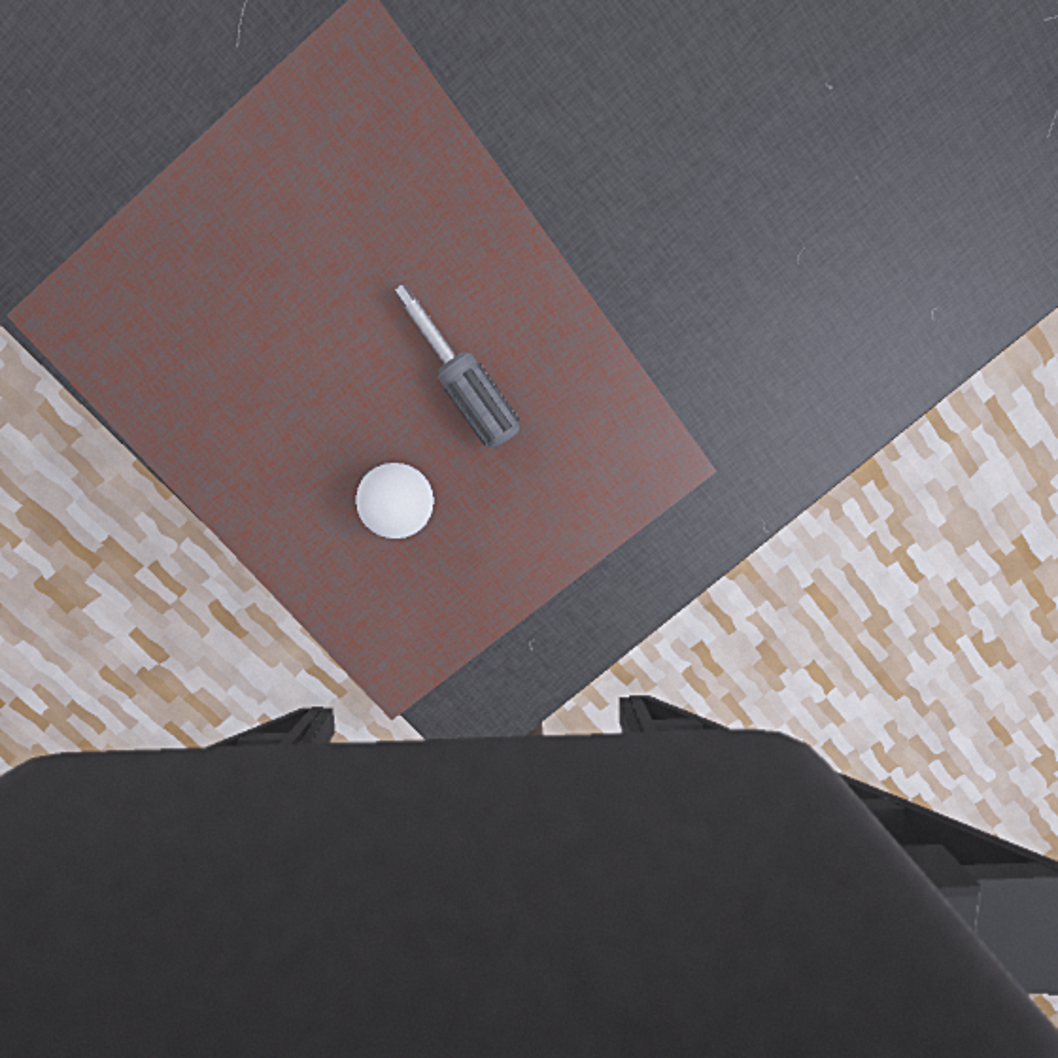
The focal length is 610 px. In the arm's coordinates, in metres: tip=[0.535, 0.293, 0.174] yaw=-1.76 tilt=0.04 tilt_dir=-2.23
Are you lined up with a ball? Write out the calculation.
Ball: at (393, 501)
Spot straight below the gripper: (492, 488)
Error right in the image ~ -0.052 m
Error up in the image ~ 0.001 m
Image right, in the arm's axes = (cos(yaw), sin(yaw)) = (cos(-1.76), sin(-1.76)) = (-0.188, -0.982)
Image up, in the arm's axes = (-sin(yaw), cos(yaw)) = (0.982, -0.188)
Move = error right * image right + error up * image up = -0.052 * (-0.188, -0.982) + 0.001 * (0.982, -0.188) = (0.011, 0.051) m
Goal = tip + move = (0.535, 0.293) + (0.011, 0.051) = (0.546, 0.344) m
Distance to move = sqrt(0.011**2 + 0.051**2) = 0.052 m
Lined up (within 0.02 m)? 0.052 >= 0.02, so no
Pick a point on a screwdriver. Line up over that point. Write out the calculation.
Screwdriver: at (465, 380)
Spot straight below the gripper: (492, 488)
Error right in the image ~ -0.011 m
Error up in the image ~ 0.063 m
Image right, in the arm's axes = (cos(yaw), sin(yaw)) = (cos(-1.76), sin(-1.76)) = (-0.188, -0.982)
Image up, in the arm's axes = (-sin(yaw), cos(yaw)) = (0.982, -0.188)
Move = error right * image right + error up * image up = -0.011 * (-0.188, -0.982) + 0.063 * (0.982, -0.188) = (0.064, -0.001) m
Goal = tip + move = (0.535, 0.293) + (0.064, -0.001) = (0.599, 0.292) m
Distance to move = sqrt(0.064**2 + (-0.001)**2) = 0.064 m
Lined up before moving (within 0.02 m)? 0.064 >= 0.02, so no
